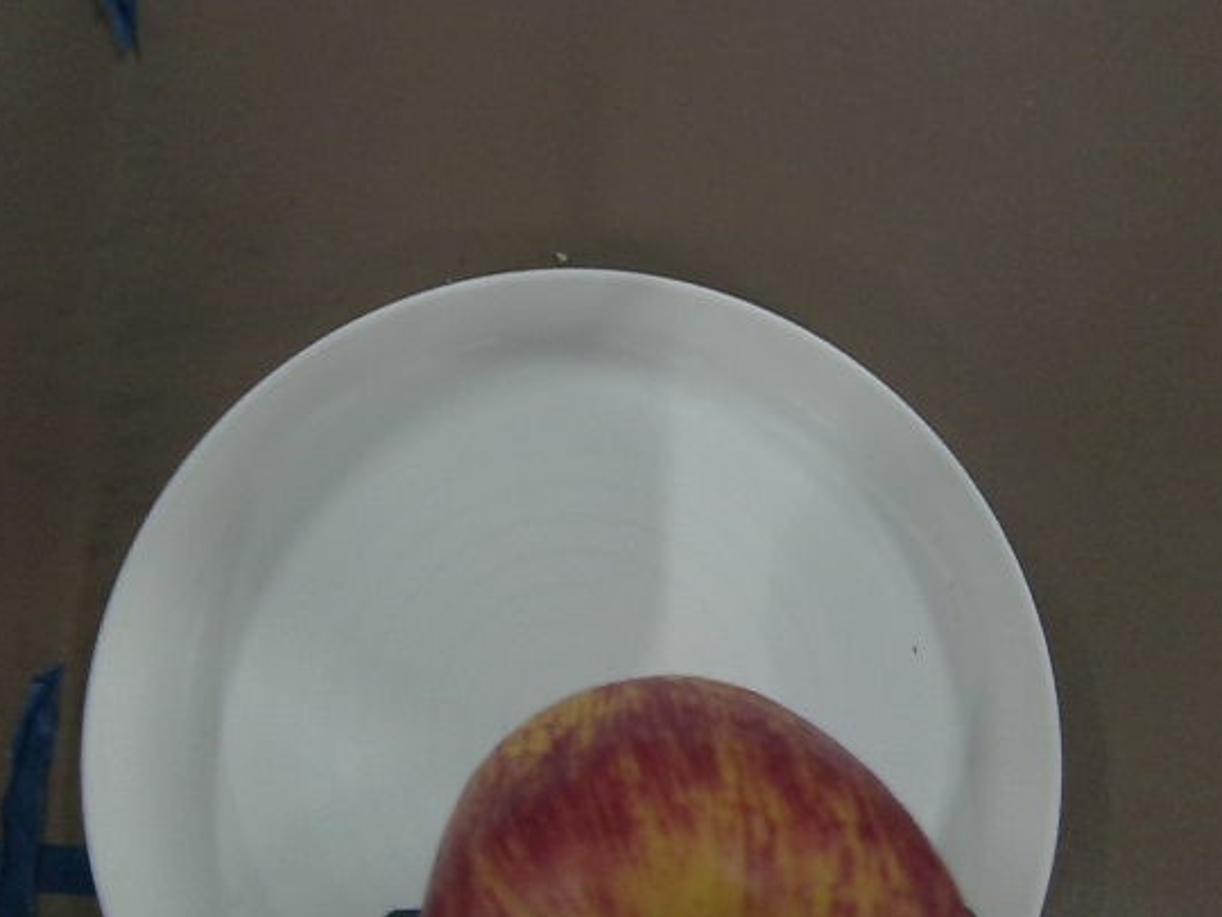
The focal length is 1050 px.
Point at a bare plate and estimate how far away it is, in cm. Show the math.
Pixel: (557, 517)
Endpoints: (112, 595), (1028, 595)
Size in the image = 1028 - 112 = 916 px
True size ~ 17.5 cm
Distance from the camera = focal length * true size / size in the image = 1050 * 17.5 / 916 = 20.1 cm
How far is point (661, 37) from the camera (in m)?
0.227
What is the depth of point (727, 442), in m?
0.214
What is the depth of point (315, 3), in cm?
22.7
